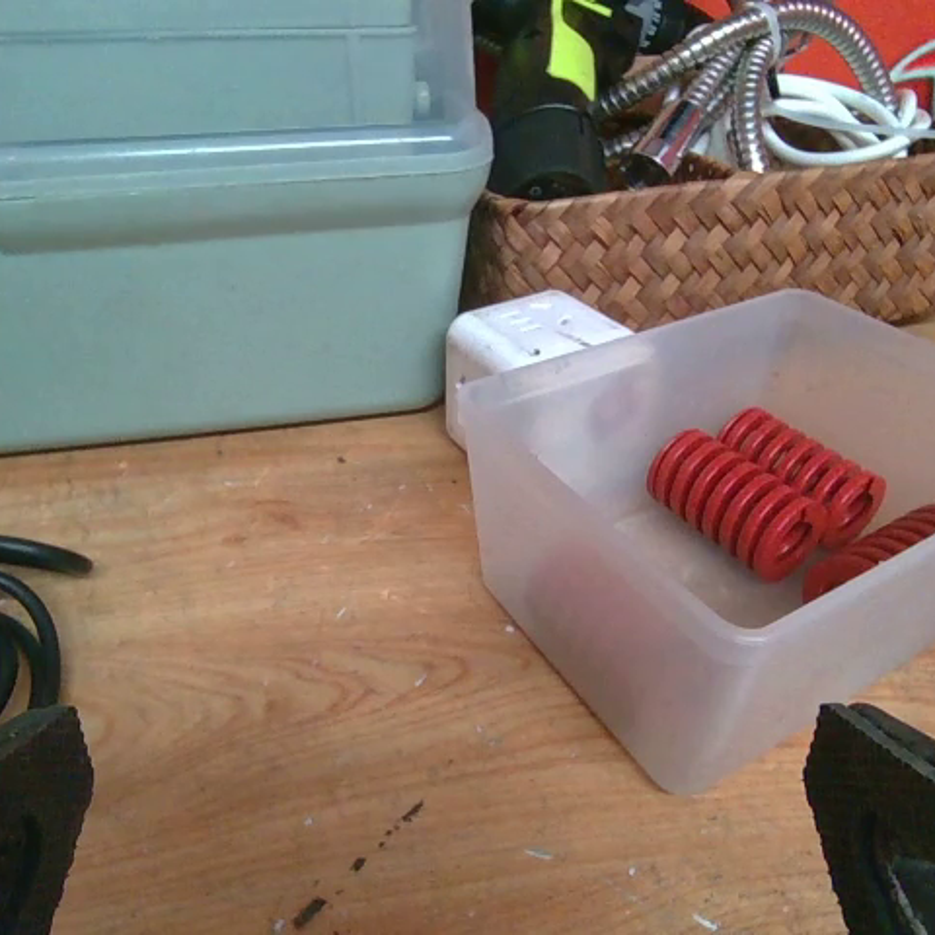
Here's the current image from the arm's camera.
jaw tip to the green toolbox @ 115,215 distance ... 0.216 meters
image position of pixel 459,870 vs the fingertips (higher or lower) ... lower
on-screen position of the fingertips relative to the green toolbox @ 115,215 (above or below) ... below
